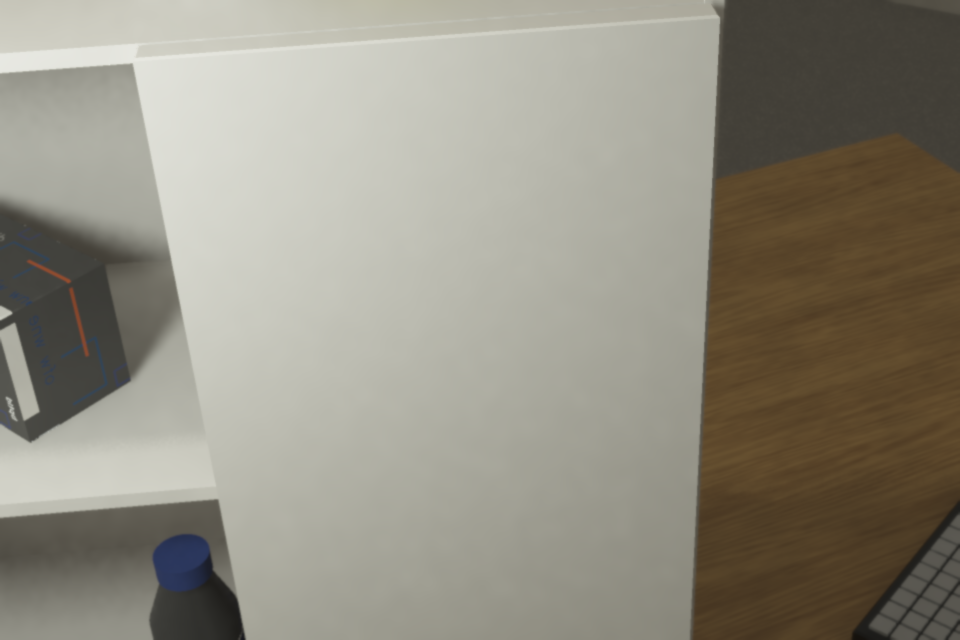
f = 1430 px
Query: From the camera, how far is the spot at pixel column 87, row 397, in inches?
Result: around 28.8 inches
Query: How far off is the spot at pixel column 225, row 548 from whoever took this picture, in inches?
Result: around 38.2 inches
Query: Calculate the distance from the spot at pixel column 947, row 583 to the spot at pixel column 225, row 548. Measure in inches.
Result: around 24.3 inches
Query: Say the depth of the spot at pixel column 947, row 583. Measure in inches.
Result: around 47.5 inches
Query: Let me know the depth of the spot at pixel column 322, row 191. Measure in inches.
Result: around 22.8 inches
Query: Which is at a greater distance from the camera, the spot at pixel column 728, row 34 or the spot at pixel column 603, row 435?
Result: the spot at pixel column 728, row 34
